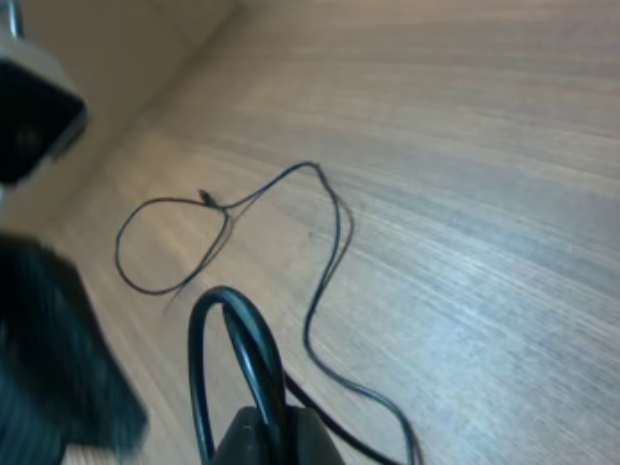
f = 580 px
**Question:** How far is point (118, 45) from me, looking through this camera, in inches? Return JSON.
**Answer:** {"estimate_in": 36.2}

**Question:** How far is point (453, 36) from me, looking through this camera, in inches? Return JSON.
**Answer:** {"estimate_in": 20.5}

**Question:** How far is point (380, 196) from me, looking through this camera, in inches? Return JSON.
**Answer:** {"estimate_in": 17.7}

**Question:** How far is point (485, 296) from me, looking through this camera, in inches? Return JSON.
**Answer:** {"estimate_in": 13.4}

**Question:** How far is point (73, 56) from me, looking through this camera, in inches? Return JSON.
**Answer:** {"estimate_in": 35.1}

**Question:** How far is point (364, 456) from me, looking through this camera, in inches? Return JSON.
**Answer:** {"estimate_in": 12.8}

